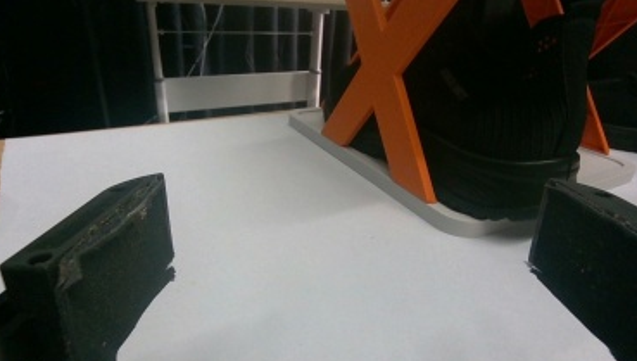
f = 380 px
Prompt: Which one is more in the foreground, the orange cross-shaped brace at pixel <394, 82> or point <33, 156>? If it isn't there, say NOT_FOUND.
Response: orange cross-shaped brace at pixel <394, 82>

